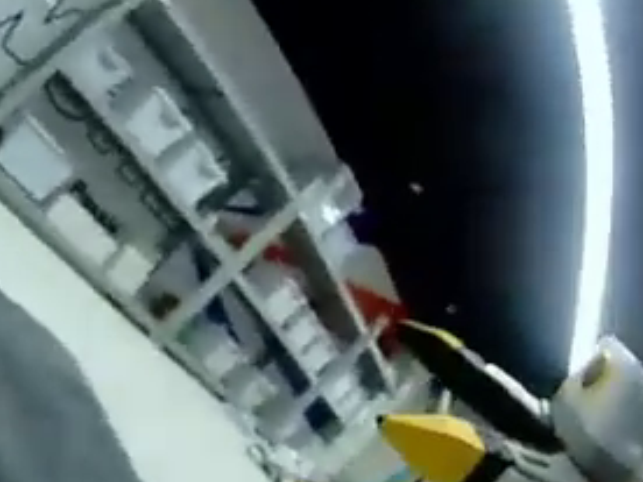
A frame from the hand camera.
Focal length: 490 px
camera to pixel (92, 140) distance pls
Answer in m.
About 2.58 m

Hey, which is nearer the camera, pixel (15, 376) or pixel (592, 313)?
Pixel (15, 376)

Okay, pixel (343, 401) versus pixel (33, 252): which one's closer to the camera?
Pixel (33, 252)

